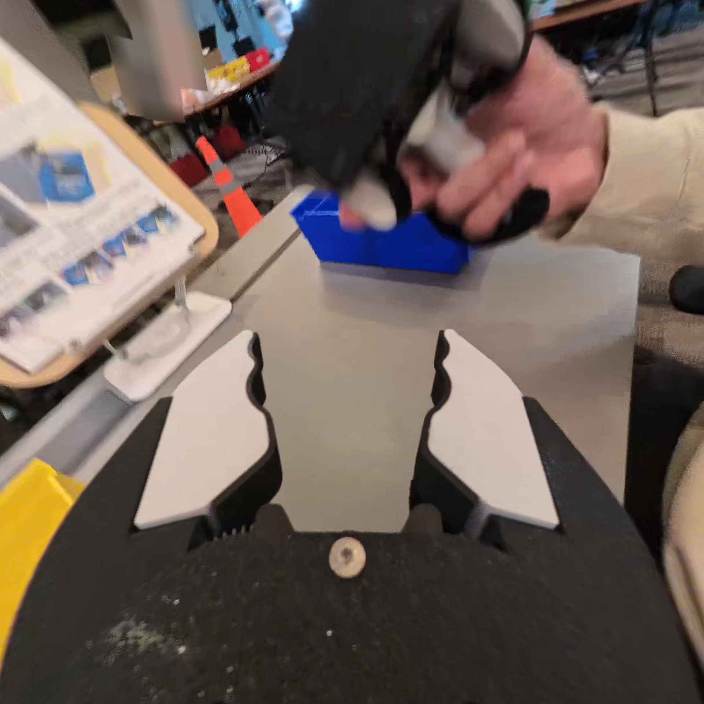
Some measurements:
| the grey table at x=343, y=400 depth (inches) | 14.1 |
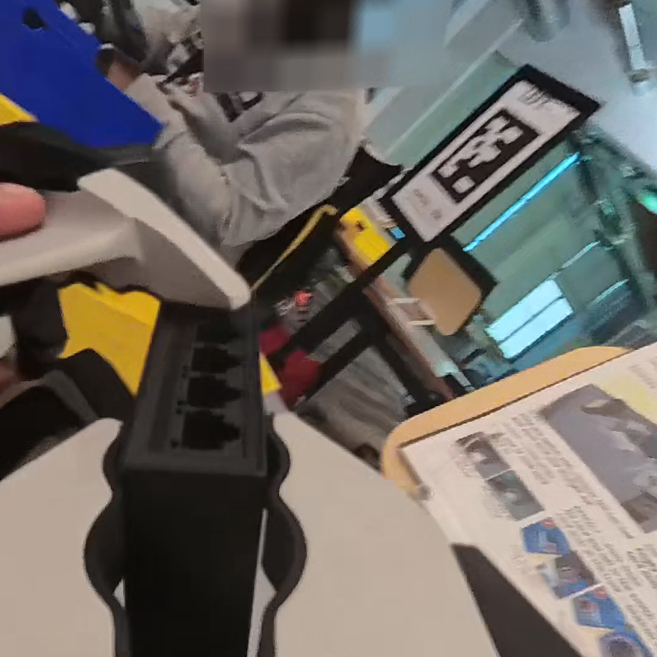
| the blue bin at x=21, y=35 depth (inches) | 33.0 |
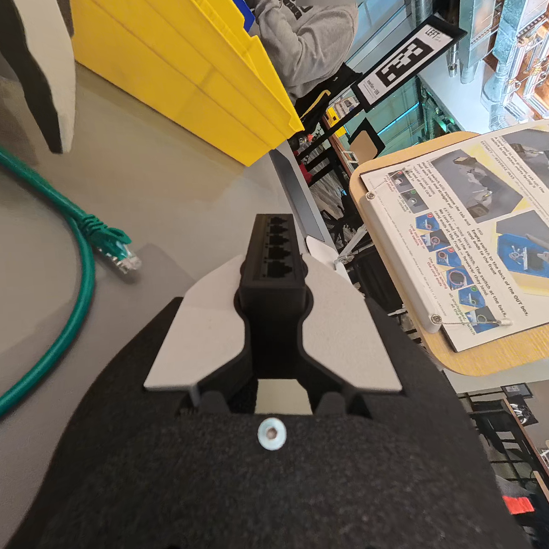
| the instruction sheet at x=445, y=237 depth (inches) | 12.7 |
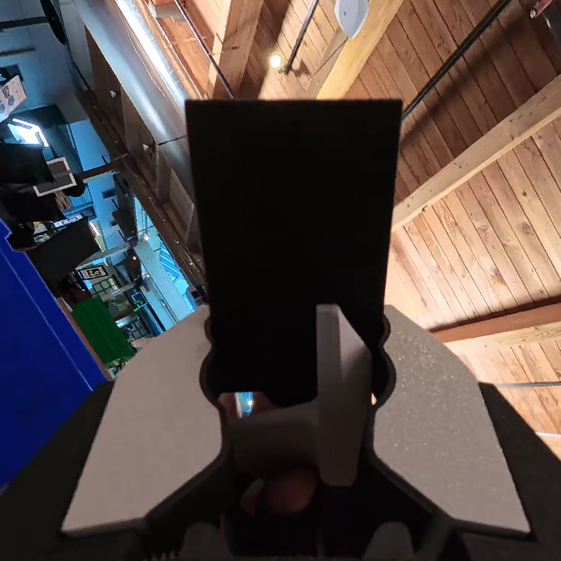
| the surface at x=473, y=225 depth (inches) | 114.6 |
